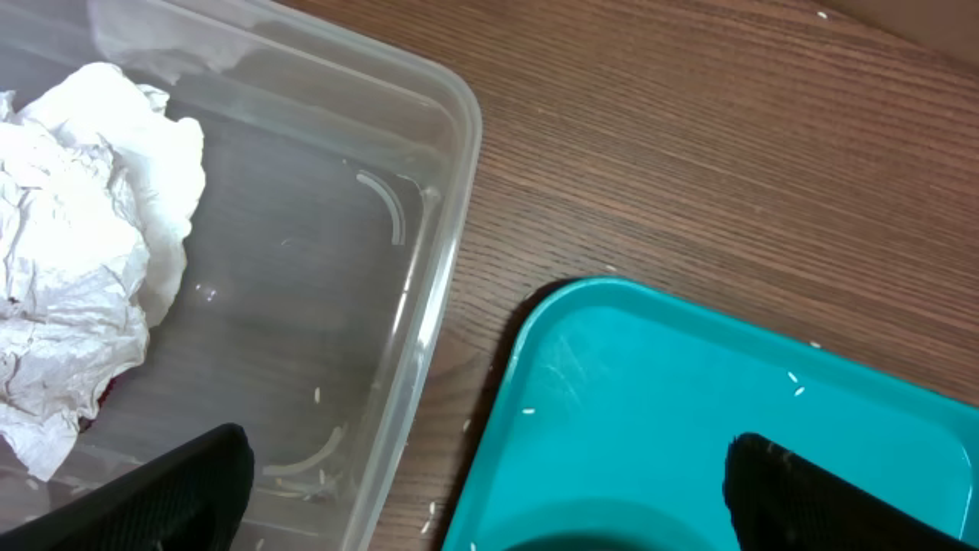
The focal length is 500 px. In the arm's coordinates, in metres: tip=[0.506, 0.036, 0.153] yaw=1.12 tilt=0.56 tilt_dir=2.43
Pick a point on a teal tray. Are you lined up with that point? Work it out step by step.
Teal tray: pixel (644, 377)
Going straight down, the gripper lands at: (439, 370)
Gap right in the picture ≈ 0.107 m
Gap up in the picture ≈ -0.004 m
Picture right, in the arm's axes = (cos(yaw), sin(yaw)) = (cos(1.12), sin(1.12)) = (0.436, 0.900)
Picture up, in the arm's axes = (-sin(yaw), cos(yaw)) = (-0.900, 0.436)
Move = gap right × picture right + gap up × picture up = 0.107 × (0.436, 0.900) + (-0.004) × (-0.900, 0.436) = (0.050, 0.095) m
New position = tip + move = (0.506, 0.036) + (0.050, 0.095) = (0.556, 0.131) m
Distance to move = √(0.050² + 0.095²) = 0.107 m
Lined up (within 0.02 m)? 0.107 ≥ 0.02, so no
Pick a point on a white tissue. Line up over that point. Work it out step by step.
White tissue: pixel (100, 161)
Going straight down, the gripper lands at: (439, 370)
Gap right in the picture ≈ -0.131 m
Gap up in the picture ≈ 0.082 m
Picture right, in the arm's axes = (cos(yaw), sin(yaw)) = (cos(1.12), sin(1.12)) = (0.436, 0.900)
Picture up, in the arm's axes = (-sin(yaw), cos(yaw)) = (-0.900, 0.436)
Move = gap right × picture right + gap up × picture up = -0.131 × (0.436, 0.900) + 0.082 × (-0.900, 0.436) = (-0.131, -0.082) m
New position = tip + move = (0.506, 0.036) + (-0.131, -0.082) = (0.375, -0.046) m
Distance to move = √((-0.131)² + (-0.082)²) = 0.155 m
Lined up already (within 0.02 m)? 0.155 ≥ 0.02, so no
